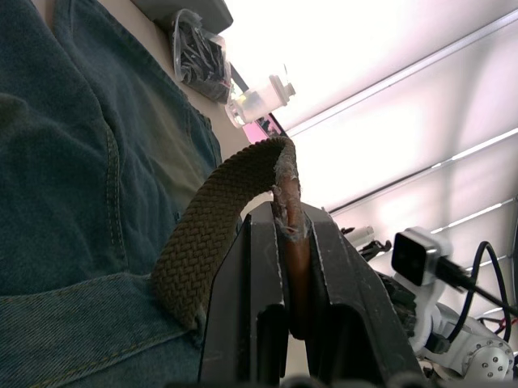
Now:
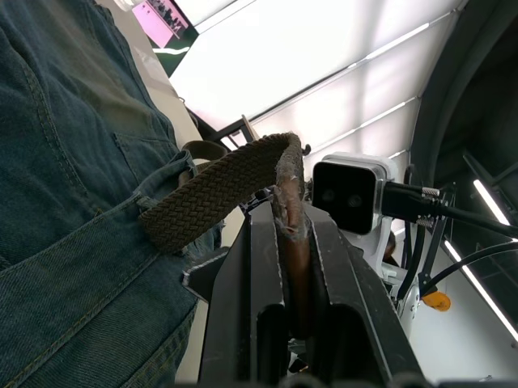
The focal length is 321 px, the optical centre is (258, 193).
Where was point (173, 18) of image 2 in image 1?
[270, 128]
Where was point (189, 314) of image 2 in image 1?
hidden
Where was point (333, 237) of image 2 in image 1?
on the gripper
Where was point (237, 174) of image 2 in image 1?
moved
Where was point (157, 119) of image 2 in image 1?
hidden
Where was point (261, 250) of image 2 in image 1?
on the gripper
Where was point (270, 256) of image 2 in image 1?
on the gripper
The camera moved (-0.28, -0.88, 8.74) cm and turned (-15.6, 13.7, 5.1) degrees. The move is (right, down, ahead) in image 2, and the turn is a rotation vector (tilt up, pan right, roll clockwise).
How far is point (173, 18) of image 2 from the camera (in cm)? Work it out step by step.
Match in image 1: (270, 128)
Lens distortion: small
Without the rotation = (270, 128) rotated by (15.6, -13.7, -5.1) degrees = (178, 29)
Parallax in y = 29 - 18 = 11 px
Pixels from centre = 29 - 193 = -164 px
Depth = (focal length × move down - pixels from centre × move ahead) / parallax = (321 × (-0.88) - (-164) × 8.74) / 11 = (-282.48 - (-1433.36)) / 11 = 1150.88 / 11 = 104.6 cm
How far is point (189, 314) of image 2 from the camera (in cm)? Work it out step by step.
Match in image 1: hidden, so can't triangulate
Depth by eye ≈ 23.4 cm
